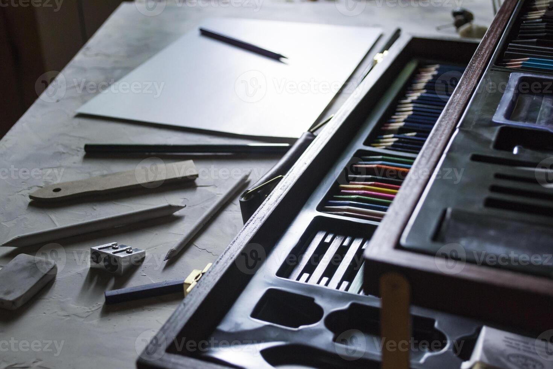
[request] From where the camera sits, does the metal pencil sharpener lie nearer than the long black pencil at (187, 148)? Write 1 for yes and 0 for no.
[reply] 1
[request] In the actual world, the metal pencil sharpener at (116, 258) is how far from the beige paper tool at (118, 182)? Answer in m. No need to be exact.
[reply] 0.10
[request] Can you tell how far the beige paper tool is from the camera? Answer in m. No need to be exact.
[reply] 0.64
